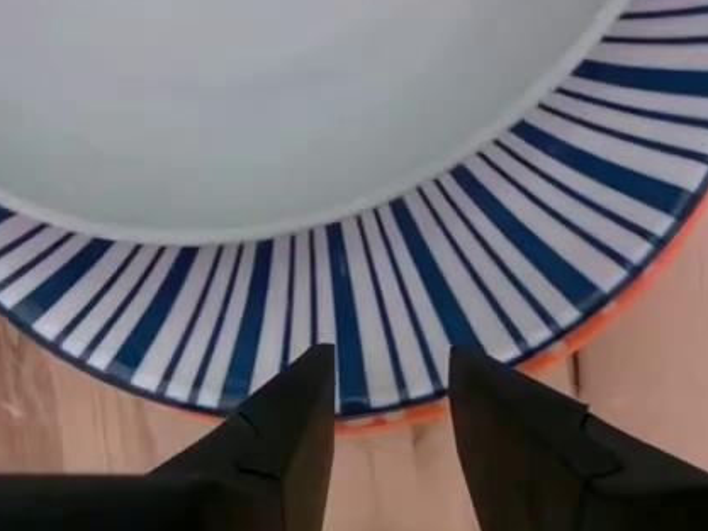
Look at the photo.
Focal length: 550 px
**Question:** What's the z-distance of pixel [387, 44] from the camera?
(A) 13.9 centimeters
(B) 26.0 centimeters
**Answer:** (A)

**Question:** Compared with the blue-striped plate at [352, 311], is pixel [410, 519] farther from the camera?
(A) Yes
(B) No
**Answer:** (A)

**Question:** Next: pixel [112, 486] or pixel [367, 414], which is closer to the camera?
(A) pixel [112, 486]
(B) pixel [367, 414]
**Answer:** (A)

**Question:** Give me the range from the camera to pixel [318, 519].
(A) 36.2 centimeters
(B) 22.5 centimeters
(C) 14.0 centimeters
(D) 8.7 centimeters
**Answer:** (D)

**Question:** how far is the blue-striped plate at [352, 311] from pixel [537, 411] in real life
(A) 8.7 centimeters
(B) 6.1 centimeters
**Answer:** (B)

**Question:** Need depth of pixel [537, 411] from the camera.
(A) 24.6 centimeters
(B) 44.7 centimeters
(C) 13.5 centimeters
(D) 7.4 centimeters
**Answer:** (D)

